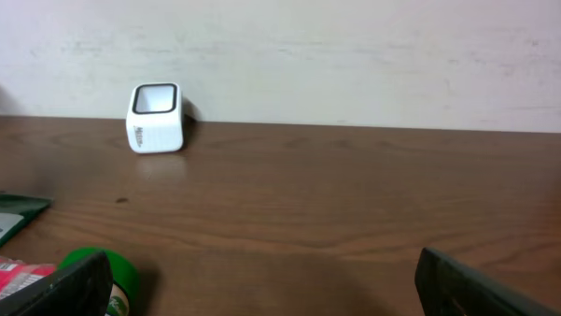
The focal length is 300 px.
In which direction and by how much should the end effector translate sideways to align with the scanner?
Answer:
left 6.5 in
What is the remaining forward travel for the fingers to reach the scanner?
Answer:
15.7 in
